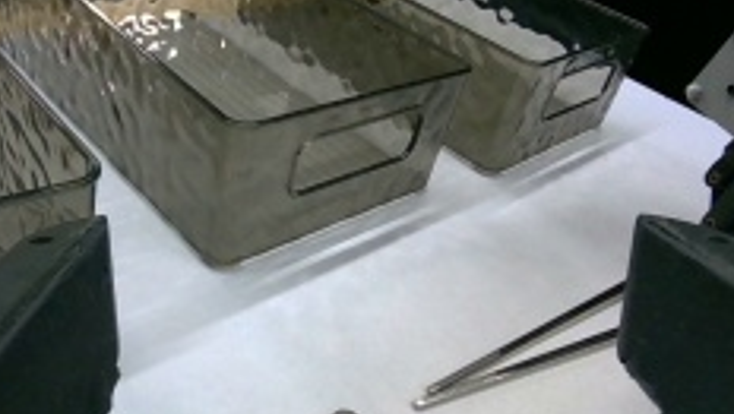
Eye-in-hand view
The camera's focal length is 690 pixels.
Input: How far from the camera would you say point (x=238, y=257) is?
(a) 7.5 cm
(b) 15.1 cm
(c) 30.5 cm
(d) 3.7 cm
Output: c
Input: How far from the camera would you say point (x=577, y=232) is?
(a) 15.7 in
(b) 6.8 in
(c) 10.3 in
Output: a
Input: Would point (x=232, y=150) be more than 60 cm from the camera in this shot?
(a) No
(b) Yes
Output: a
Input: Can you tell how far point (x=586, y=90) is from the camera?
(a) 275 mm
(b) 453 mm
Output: b
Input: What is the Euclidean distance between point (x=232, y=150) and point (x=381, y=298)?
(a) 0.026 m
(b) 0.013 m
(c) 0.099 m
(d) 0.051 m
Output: c
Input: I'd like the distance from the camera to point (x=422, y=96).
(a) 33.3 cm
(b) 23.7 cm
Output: a
